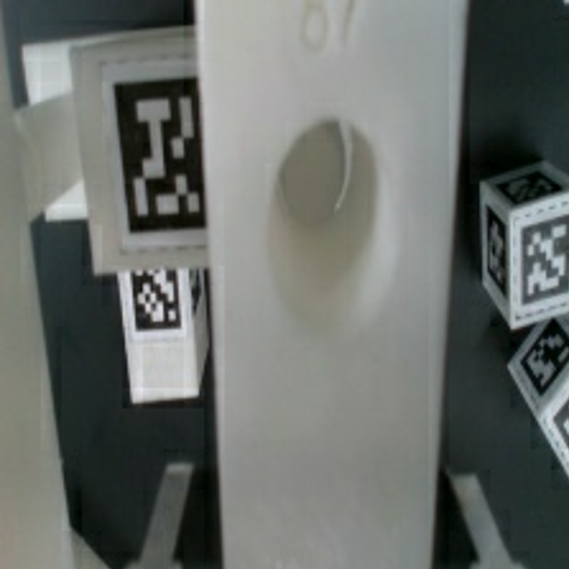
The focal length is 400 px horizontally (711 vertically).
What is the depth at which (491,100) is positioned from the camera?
185 millimetres

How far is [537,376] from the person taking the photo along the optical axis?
19.2 centimetres

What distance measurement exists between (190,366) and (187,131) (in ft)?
0.33

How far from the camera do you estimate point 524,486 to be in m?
0.22

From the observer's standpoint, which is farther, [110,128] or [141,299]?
[141,299]

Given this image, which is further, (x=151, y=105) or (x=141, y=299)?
(x=141, y=299)

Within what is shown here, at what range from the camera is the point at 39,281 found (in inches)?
8.37

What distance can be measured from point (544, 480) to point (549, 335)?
57 mm

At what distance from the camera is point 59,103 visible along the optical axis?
0.357 feet

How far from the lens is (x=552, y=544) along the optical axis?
0.758ft

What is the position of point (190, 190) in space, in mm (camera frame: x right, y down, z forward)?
(-22, -12, 94)

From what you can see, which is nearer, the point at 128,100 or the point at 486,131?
the point at 128,100

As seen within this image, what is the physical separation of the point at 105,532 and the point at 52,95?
172mm

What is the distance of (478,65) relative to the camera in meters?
0.18

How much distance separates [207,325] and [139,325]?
1.63 inches

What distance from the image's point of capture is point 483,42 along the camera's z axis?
18.0cm

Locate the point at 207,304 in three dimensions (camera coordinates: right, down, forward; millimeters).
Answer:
(-40, 6, 212)

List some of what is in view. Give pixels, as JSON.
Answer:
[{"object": "panel", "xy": [320, 281]}]
